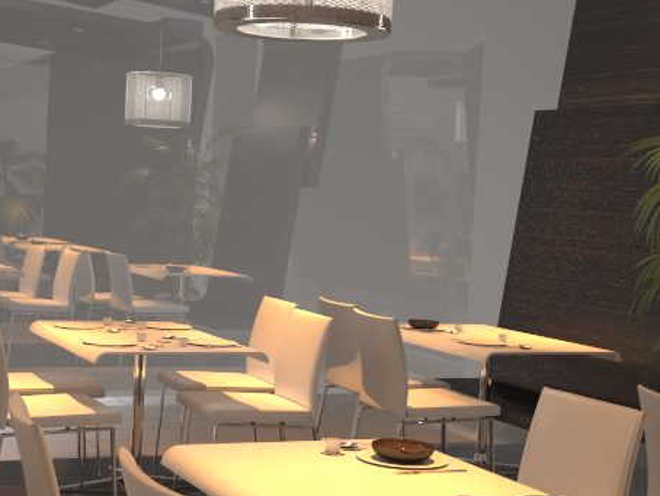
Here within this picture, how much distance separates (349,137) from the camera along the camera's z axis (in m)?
8.92

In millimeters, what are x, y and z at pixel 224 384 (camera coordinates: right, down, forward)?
(-516, 667, 6248)

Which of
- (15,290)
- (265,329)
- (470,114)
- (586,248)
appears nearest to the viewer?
(265,329)

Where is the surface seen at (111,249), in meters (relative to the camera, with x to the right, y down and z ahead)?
(-1.41, 0.01, 8.18)

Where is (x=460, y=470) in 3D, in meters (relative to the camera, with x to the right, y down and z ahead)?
(0.33, 0.57, 3.36)

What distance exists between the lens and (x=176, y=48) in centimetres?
830

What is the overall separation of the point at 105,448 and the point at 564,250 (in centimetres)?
273

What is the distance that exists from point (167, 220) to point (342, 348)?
6.86ft

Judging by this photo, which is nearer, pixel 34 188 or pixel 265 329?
pixel 265 329

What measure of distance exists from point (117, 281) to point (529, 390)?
2.74 meters

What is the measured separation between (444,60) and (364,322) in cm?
353

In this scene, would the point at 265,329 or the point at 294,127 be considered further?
the point at 294,127

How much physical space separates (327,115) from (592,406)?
5.27 m

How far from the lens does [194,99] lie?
8.38 m

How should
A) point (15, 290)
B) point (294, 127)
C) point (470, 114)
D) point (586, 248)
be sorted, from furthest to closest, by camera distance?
point (470, 114)
point (294, 127)
point (15, 290)
point (586, 248)

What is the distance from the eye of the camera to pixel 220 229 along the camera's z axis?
8.52 m

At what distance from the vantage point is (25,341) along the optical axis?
797cm

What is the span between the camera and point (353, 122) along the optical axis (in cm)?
893

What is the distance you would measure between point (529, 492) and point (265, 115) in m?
5.71

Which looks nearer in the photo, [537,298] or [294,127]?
[537,298]

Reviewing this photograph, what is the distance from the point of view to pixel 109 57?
810 centimetres

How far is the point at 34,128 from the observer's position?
7.91 meters

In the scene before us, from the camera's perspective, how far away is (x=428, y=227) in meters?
9.25
